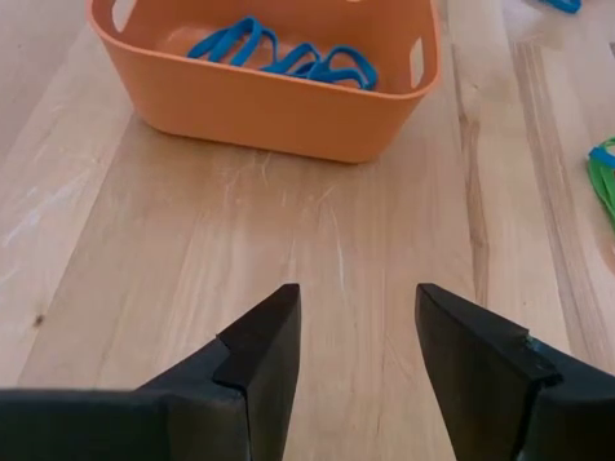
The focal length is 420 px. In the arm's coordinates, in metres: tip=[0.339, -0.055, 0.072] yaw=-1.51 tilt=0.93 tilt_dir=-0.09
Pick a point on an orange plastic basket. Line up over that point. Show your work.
Orange plastic basket: at (203, 98)
Spot straight below the gripper: (307, 378)
Offset right in the picture ~ -0.057 m
Offset up in the picture ~ 0.105 m
Picture right, in the arm's axes = (cos(yaw), sin(yaw)) = (cos(-1.51), sin(-1.51)) = (0.061, -0.998)
Picture up, in the arm's axes = (-sin(yaw), cos(yaw)) = (0.998, 0.061)
Move = offset right * picture right + offset up * picture up = -0.057 * (0.061, -0.998) + 0.105 * (0.998, 0.061) = (0.101, 0.063) m
Goal = tip + move = (0.339, -0.055) + (0.101, 0.063) = (0.440, 0.008) m
Length of the move = sqrt(0.101**2 + 0.063**2) = 0.119 m
Already lined up (within 0.02 m)? 0.119 >= 0.02, so no
